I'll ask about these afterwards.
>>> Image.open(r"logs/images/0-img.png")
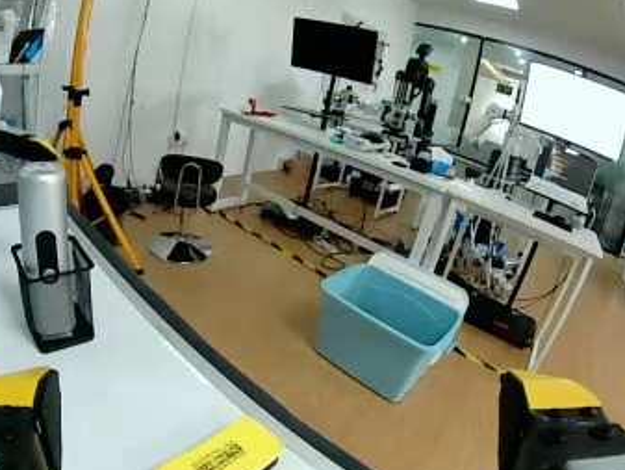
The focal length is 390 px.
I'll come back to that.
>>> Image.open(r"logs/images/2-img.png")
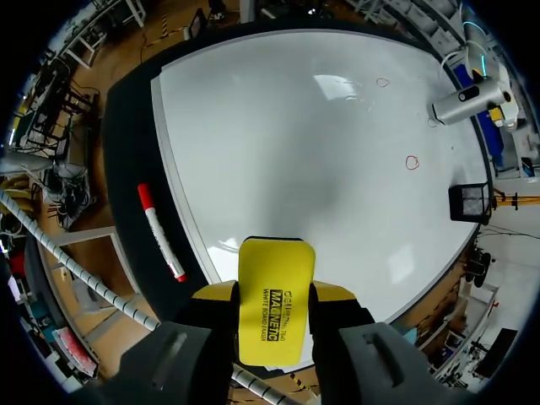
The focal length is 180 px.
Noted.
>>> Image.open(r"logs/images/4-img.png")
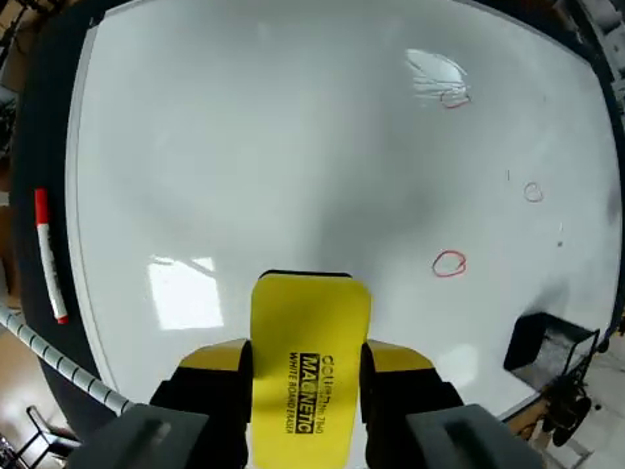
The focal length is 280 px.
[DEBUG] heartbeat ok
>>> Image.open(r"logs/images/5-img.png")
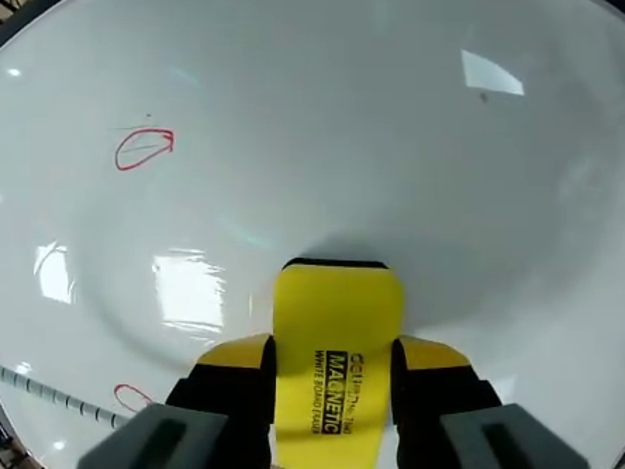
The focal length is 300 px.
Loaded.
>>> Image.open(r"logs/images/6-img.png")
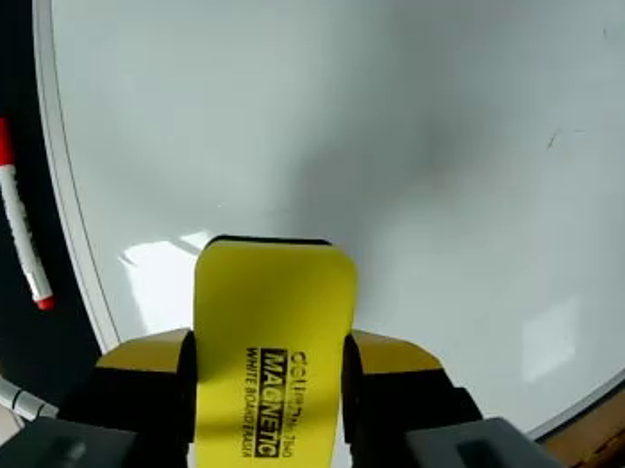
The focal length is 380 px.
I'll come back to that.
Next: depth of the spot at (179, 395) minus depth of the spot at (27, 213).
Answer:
-0.13 m.
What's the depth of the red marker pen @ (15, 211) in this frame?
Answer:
0.20 m.
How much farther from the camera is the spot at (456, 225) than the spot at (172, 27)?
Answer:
0.04 m.
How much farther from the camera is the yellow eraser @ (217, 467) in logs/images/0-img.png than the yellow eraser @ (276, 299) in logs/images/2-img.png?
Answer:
0.17 m.
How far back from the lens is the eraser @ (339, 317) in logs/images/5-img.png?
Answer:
0.10 m.
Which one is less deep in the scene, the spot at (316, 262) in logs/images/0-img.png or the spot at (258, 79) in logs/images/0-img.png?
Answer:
The spot at (316, 262) in logs/images/0-img.png.
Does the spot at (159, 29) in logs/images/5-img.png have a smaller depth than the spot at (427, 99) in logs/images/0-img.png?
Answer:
Yes.
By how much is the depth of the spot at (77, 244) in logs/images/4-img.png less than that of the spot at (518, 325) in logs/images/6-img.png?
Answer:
0.06 m.
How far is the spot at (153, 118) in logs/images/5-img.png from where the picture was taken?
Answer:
0.13 m.
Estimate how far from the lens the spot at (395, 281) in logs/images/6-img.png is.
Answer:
0.23 m.
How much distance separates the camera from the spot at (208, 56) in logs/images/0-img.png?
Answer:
2.81 m.
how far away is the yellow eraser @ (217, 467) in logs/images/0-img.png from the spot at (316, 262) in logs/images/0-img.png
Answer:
2.14 m.
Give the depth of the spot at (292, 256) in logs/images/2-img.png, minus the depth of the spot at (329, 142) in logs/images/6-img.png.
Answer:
-0.11 m.
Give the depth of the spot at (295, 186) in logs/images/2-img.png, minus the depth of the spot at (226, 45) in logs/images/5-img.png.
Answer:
0.09 m.
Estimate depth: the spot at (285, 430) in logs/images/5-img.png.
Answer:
0.10 m.
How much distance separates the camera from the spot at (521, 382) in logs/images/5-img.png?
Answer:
0.13 m.
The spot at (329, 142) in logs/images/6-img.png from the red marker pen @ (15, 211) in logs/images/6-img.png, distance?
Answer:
0.22 m.
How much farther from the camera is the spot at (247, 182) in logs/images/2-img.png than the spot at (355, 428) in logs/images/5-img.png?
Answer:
0.11 m.
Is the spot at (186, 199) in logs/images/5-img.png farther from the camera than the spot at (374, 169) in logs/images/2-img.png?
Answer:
No.
